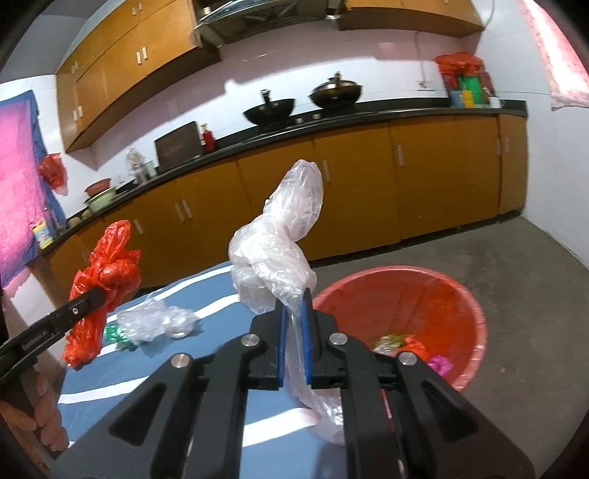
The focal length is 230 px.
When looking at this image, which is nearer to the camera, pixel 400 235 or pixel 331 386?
pixel 331 386

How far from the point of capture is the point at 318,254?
4.116ft

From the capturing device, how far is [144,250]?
1295mm

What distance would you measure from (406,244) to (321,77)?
4.069 feet

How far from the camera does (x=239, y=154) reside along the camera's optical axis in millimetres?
1012

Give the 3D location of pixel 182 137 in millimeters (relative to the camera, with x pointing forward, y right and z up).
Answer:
(1441, -843, 782)

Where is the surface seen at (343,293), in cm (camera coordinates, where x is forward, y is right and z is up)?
(38.6, 8.9, -9.3)

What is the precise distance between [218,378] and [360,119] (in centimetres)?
108.5

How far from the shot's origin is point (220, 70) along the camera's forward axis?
1.24 m

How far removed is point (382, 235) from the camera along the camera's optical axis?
1.19 metres

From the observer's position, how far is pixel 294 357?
0.374 ft

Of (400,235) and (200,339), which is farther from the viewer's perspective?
(400,235)

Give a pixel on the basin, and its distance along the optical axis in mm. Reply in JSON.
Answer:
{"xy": [423, 307], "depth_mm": 363}

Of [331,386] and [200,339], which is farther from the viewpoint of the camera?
[200,339]

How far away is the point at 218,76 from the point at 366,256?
161.5 cm

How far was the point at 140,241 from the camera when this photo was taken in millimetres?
1266

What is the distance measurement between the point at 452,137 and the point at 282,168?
0.93m

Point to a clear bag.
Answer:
(275, 251)

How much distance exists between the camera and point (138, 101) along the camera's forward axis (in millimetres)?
1245
